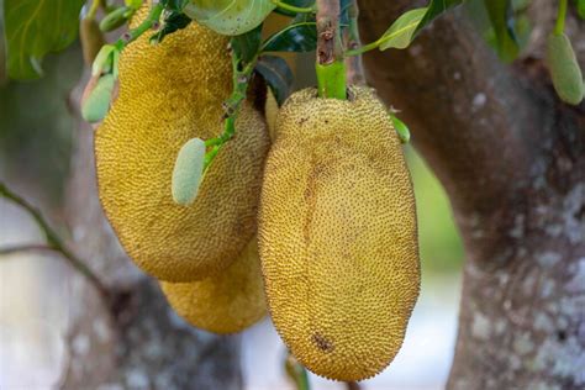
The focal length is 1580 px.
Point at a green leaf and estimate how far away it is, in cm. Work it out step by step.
Position in the image: (294, 38)
Edge pixels: (262, 47), (316, 32)
Size in the image = sqrt((316 - 262)^2 + (47 - 32)^2) = 56 px
Actual size: about 8.1 cm
Distance = focal length * actual size / size in the image = 1580 * 8.1 / 56 = 228.5 cm
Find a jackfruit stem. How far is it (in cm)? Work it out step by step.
Position in the image: (231, 106)
Edge pixels: (204, 170), (257, 53)
Size in the image = sqrt((257 - 204)^2 + (170 - 53)^2) = 128 px
Actual size: about 18.0 cm
Distance = focal length * actual size / size in the image = 1580 * 18.0 / 128 = 222.2 cm
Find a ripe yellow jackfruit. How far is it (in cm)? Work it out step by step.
Position in the image: (338, 233)
Edge pixels: (331, 100), (346, 379)
Size in the image = sqrt((346 - 331)^2 + (379 - 100)^2) = 279 px
Actual size: about 37.1 cm
Distance = focal length * actual size / size in the image = 1580 * 37.1 / 279 = 210.1 cm
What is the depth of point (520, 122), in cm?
297.3
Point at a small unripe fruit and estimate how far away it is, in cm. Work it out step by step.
Position in the image: (188, 172)
Edge pixels: (180, 204), (195, 138)
Size in the image = sqrt((195 - 180)^2 + (204 - 138)^2) = 68 px
Actual size: about 8.7 cm
Distance = focal length * actual size / size in the image = 1580 * 8.7 / 68 = 202.1 cm
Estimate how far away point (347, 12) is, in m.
2.267
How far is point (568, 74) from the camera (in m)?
2.254
